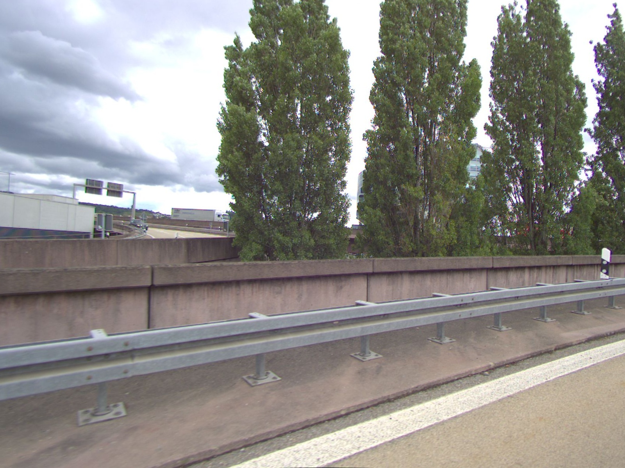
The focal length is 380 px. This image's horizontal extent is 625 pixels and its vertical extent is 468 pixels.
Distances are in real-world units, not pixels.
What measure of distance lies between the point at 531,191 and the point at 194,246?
19.4 metres

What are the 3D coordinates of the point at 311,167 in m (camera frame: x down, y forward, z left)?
(-2.48, 15.04, 0.01)

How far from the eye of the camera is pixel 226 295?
177 inches

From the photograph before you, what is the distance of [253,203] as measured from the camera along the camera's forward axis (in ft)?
51.5

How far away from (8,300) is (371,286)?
4.22 m

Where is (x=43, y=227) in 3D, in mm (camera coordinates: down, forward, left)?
(-796, 53995, 36571)

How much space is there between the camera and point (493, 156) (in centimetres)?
2430

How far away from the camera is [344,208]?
1755 cm

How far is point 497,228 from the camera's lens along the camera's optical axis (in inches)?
883

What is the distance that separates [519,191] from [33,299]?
25307 mm

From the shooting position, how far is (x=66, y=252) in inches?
398

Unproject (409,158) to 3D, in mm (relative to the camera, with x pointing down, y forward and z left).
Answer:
(-3669, 19415, -4924)

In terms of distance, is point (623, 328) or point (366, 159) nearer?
point (623, 328)

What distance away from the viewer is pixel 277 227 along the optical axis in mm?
15107

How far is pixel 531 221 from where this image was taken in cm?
2461

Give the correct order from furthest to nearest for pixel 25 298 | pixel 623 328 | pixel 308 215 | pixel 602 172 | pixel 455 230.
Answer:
1. pixel 602 172
2. pixel 455 230
3. pixel 308 215
4. pixel 623 328
5. pixel 25 298

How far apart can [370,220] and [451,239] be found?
4.28 metres

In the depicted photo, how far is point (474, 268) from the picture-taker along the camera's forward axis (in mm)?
7062

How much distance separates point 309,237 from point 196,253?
4.46m

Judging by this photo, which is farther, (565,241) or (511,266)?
(565,241)

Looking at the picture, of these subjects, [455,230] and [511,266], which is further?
[455,230]

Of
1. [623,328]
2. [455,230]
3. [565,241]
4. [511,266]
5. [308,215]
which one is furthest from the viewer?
[565,241]

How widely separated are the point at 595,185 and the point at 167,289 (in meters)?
29.7
